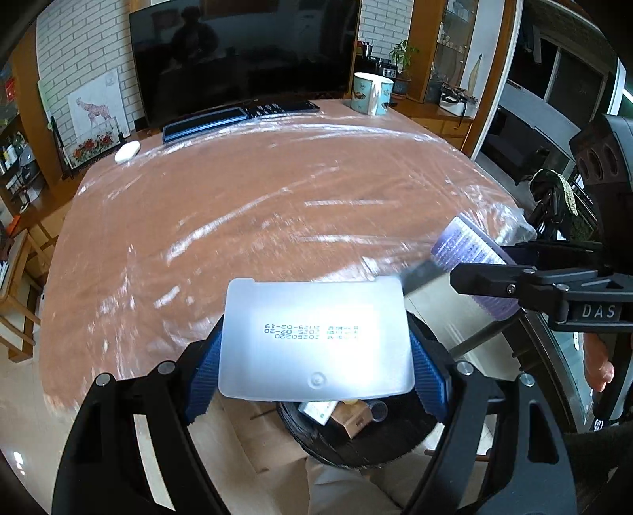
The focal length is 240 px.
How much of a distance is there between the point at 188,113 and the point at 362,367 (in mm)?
1404

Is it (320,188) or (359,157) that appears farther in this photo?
(359,157)

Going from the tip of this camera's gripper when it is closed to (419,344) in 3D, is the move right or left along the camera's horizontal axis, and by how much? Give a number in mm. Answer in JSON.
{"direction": "right", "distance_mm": 42}

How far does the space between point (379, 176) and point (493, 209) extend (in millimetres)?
177

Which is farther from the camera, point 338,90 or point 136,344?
point 338,90

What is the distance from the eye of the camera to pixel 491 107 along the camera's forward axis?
4.968 ft

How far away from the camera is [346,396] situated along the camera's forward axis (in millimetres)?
81

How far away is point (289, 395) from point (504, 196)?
42.9 cm

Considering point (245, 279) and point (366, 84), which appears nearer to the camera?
point (245, 279)

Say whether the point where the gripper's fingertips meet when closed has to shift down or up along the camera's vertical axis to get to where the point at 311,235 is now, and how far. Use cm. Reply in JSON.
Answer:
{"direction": "up", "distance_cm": 5.7}

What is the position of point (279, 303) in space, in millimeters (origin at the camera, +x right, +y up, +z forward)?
(-14, -19, 101)

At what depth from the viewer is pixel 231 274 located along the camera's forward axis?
0.631 feet

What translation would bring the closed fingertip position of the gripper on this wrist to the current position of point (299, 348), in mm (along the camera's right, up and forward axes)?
(-6, 0, -39)

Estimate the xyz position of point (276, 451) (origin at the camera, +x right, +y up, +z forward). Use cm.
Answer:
(-7.2, -36.7, 35.2)

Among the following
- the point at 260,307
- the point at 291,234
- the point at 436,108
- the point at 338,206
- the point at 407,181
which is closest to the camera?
the point at 260,307

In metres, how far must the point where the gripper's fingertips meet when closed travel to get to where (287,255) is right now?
0.089

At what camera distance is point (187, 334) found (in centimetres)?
15.8

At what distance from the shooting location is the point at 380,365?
88mm

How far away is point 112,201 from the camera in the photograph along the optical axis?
0.244 m

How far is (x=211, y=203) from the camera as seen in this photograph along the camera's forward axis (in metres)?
0.244

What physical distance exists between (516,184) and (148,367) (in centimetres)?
326.8

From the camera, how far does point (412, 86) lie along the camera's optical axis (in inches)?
63.27

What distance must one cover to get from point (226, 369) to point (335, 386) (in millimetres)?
43

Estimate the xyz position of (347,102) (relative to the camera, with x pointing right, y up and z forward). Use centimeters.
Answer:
(8.0, 36.9, 48.5)

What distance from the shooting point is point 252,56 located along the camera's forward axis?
0.909 metres

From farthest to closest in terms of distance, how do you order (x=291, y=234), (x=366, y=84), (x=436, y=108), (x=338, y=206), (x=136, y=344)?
(x=436, y=108), (x=366, y=84), (x=338, y=206), (x=291, y=234), (x=136, y=344)

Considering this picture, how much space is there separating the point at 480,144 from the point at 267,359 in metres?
2.812
